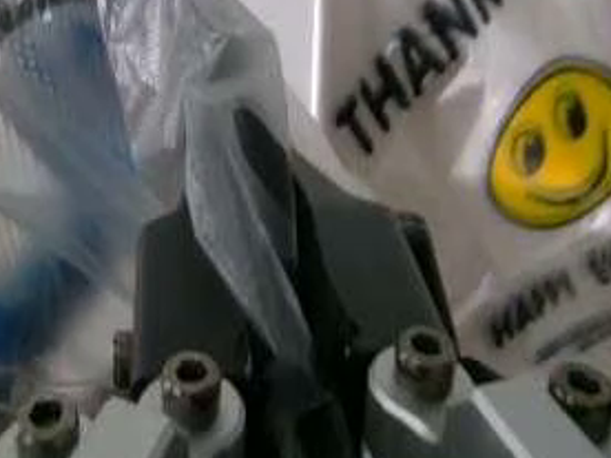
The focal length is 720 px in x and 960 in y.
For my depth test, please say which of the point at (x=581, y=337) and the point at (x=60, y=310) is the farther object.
The point at (x=581, y=337).

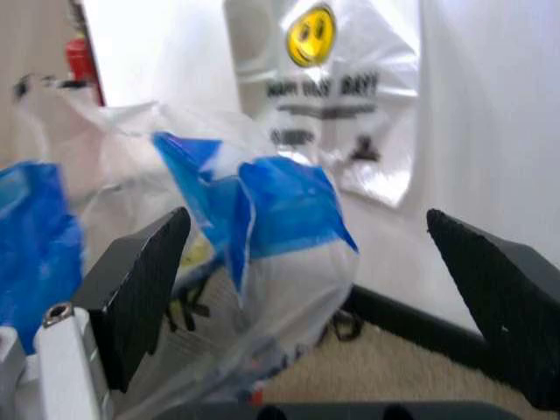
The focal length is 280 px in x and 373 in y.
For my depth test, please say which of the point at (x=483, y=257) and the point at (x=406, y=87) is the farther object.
The point at (x=406, y=87).

